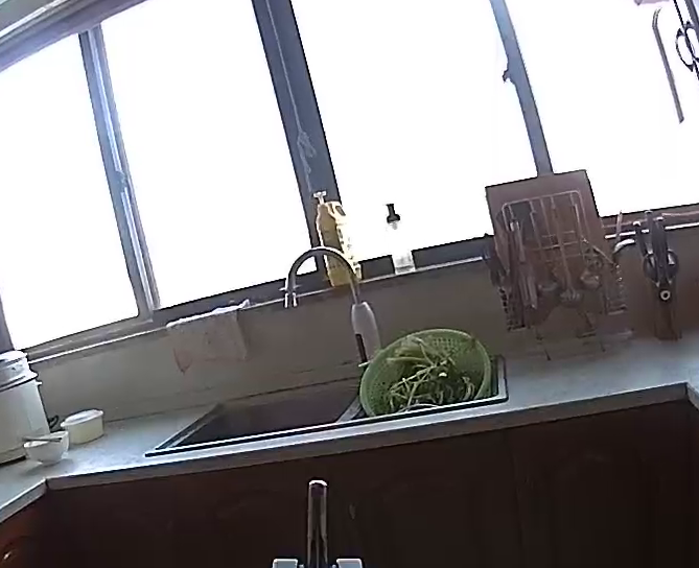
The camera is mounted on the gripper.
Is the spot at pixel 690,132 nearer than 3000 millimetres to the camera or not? Yes.
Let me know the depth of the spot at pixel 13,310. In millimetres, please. 2223 millimetres.
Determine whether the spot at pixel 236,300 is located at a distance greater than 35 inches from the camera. Yes.
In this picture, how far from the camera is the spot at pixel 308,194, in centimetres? 194 centimetres.
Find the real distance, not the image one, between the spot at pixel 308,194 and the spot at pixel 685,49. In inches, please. 45 inches.
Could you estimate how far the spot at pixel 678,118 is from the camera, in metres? 1.54 metres.
